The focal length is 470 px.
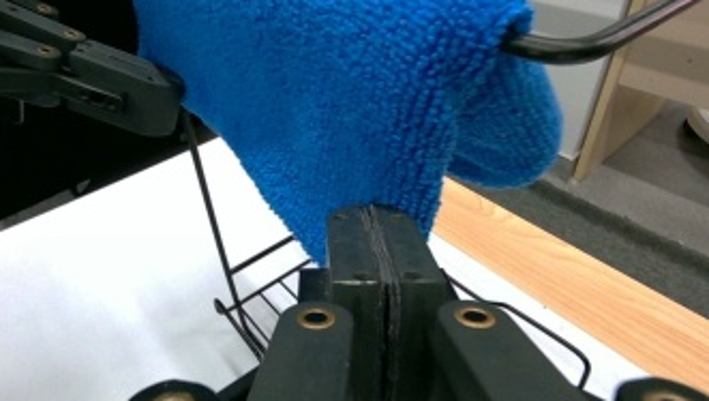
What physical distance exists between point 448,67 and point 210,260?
1.146 feet

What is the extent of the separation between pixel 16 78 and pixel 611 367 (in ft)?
1.232

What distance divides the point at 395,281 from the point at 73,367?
34.9 centimetres

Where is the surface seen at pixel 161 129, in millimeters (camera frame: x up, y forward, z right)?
(28, 183, -78)

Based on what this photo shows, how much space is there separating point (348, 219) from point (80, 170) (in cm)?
154.2

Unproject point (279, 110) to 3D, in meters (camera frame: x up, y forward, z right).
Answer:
(0.029, 0.152, -0.025)

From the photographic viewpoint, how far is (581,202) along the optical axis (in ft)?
4.556

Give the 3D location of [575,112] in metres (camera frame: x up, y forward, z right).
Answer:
(0.248, 1.361, 0.622)

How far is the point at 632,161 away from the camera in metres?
1.531

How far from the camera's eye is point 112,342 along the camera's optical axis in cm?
34.6

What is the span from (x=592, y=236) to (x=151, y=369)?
123.4 cm

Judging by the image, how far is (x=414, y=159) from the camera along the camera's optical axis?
0.114 metres

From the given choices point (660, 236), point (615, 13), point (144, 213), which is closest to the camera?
point (144, 213)

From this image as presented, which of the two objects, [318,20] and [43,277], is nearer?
[318,20]

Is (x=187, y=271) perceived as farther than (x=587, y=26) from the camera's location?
No

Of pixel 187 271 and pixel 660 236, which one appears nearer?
pixel 187 271

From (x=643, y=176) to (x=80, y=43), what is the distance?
1627 mm

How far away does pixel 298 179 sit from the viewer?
6.23 inches

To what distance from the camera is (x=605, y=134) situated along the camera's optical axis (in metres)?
1.413

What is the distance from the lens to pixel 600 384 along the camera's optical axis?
31.7cm

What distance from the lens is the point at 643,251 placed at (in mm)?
1236

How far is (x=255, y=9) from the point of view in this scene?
141 mm

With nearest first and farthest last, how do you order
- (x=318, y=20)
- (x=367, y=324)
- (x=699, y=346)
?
(x=367, y=324) < (x=318, y=20) < (x=699, y=346)
